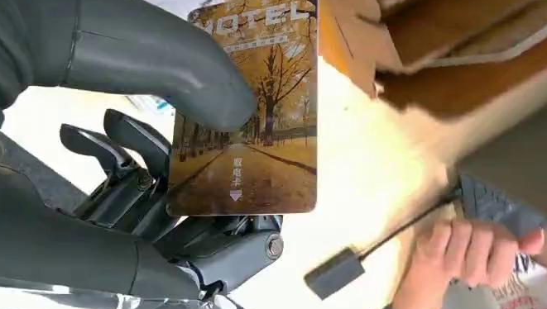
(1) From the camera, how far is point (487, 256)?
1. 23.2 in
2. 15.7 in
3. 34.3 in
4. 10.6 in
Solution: 2.
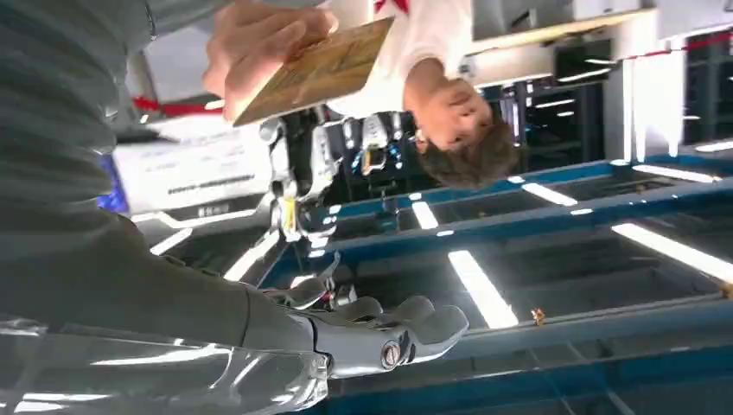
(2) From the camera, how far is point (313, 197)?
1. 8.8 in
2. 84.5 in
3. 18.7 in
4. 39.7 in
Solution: 2.
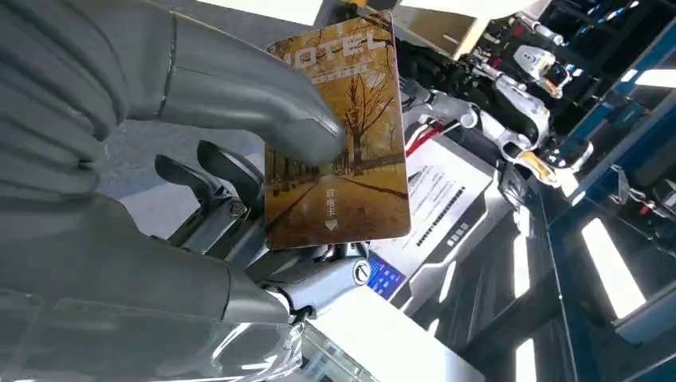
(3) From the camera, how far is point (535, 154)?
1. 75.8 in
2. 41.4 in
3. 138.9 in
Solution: 1.
